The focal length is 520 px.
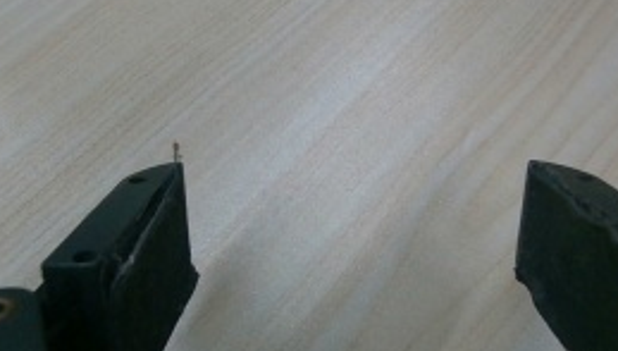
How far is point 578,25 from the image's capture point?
0.151m

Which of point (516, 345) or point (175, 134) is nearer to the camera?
point (516, 345)

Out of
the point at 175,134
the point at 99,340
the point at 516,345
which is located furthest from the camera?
the point at 175,134

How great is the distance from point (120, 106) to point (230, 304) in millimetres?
61

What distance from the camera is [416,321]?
11.7 centimetres

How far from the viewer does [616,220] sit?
0.226ft

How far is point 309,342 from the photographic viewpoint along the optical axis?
0.378ft

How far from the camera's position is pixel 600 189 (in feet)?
0.257

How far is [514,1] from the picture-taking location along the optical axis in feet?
0.507

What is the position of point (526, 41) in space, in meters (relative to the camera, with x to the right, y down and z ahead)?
(0.063, -0.039, 0.149)

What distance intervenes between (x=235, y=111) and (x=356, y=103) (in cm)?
3.3

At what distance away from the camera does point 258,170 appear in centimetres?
13.2

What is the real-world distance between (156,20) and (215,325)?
3.51 inches

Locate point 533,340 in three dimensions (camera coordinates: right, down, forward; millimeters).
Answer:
(50, 37, 115)

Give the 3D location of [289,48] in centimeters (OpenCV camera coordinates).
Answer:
(-0.5, -3.6, 14.7)

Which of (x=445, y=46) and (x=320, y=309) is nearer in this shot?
(x=320, y=309)

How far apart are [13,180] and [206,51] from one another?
0.060 m

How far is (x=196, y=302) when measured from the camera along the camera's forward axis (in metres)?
0.118

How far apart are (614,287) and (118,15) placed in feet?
0.464

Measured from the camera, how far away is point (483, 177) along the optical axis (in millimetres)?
131

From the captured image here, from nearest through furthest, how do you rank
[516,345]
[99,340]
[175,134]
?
[99,340]
[516,345]
[175,134]

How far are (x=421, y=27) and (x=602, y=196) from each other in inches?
3.47

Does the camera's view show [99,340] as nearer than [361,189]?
Yes
